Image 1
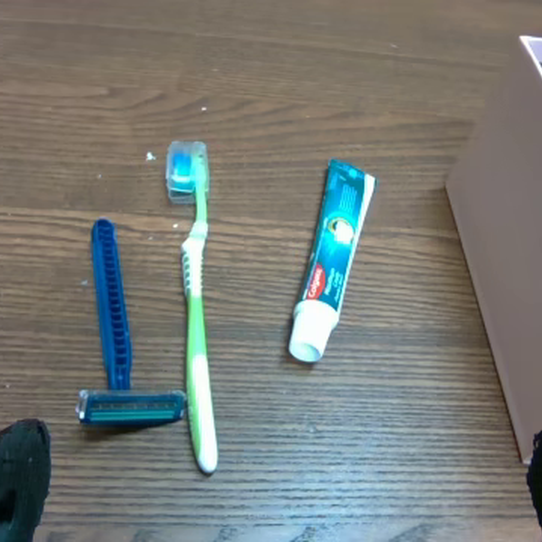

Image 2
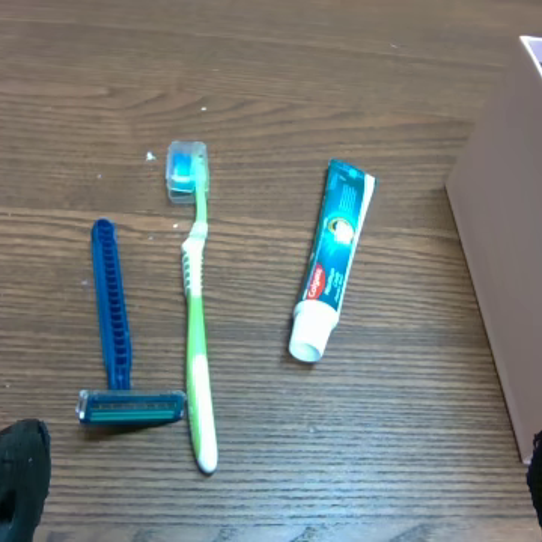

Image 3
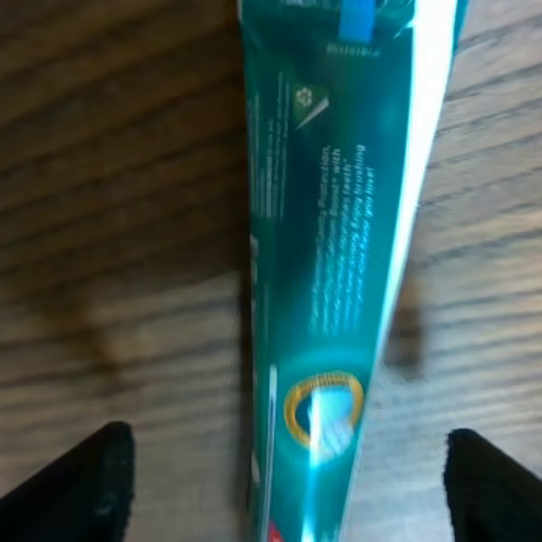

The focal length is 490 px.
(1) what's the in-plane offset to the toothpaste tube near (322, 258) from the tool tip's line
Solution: 0.5 centimetres right and 4.1 centimetres up, roughly.
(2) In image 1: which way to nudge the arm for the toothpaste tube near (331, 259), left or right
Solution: Right!
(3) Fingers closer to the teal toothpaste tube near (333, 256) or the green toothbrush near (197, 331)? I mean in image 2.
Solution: The green toothbrush is the closer one.
